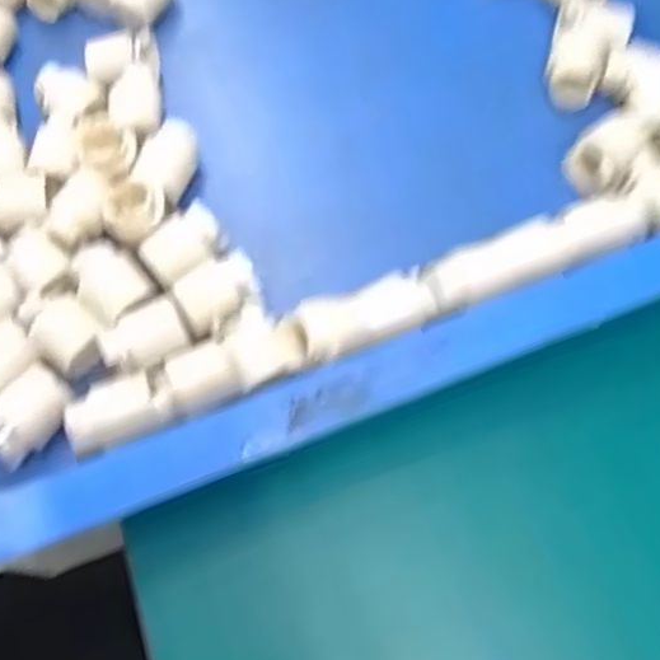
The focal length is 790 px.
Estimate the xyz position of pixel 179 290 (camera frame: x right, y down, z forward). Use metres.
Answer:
(-0.051, -0.014, 0.263)

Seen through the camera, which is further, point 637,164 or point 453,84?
point 453,84

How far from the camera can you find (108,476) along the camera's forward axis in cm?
22.6

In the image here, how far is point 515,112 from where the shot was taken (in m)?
0.31

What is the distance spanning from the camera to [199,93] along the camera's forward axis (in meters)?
0.32

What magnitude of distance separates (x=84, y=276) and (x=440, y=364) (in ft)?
0.40

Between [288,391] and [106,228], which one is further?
[106,228]

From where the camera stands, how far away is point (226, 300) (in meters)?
0.26

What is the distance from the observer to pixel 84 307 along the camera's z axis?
0.857 feet

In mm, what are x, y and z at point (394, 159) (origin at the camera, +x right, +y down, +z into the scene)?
(26, -69, 312)

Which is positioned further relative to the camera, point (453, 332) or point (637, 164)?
point (637, 164)

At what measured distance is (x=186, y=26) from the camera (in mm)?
332

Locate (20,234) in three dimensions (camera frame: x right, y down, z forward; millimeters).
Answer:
(-109, -34, 271)

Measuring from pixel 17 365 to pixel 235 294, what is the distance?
73 millimetres

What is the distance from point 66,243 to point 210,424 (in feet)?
0.29

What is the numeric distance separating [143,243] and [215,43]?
0.11 m

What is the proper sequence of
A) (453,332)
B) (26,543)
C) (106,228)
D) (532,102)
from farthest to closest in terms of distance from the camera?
(532,102) > (106,228) > (453,332) > (26,543)

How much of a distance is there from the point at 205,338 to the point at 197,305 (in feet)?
0.04

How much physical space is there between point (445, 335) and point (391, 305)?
25 millimetres

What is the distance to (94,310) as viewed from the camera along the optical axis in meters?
0.26

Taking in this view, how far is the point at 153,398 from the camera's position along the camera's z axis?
0.25 meters

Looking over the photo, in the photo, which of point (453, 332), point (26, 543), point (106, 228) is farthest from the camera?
point (106, 228)

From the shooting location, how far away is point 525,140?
307 millimetres
